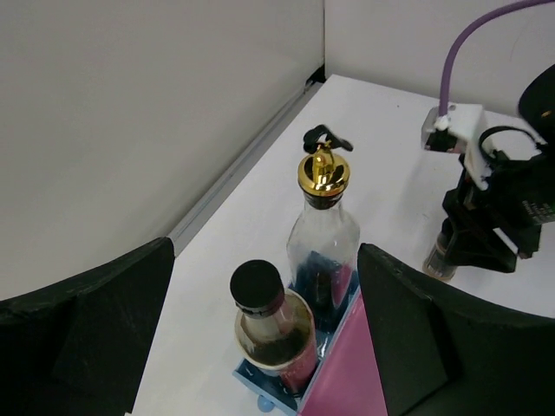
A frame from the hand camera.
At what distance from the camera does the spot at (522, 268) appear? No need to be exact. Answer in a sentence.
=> The camera sees the spot at (522, 268) at a depth of 0.45 m.
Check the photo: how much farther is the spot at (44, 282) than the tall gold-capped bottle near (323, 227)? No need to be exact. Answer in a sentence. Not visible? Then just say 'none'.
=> The range offset of the spot at (44, 282) beyond the tall gold-capped bottle near (323, 227) is 0.13 m.
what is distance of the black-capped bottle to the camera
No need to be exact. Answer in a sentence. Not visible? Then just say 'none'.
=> The distance between the lens and the black-capped bottle is 0.22 m.
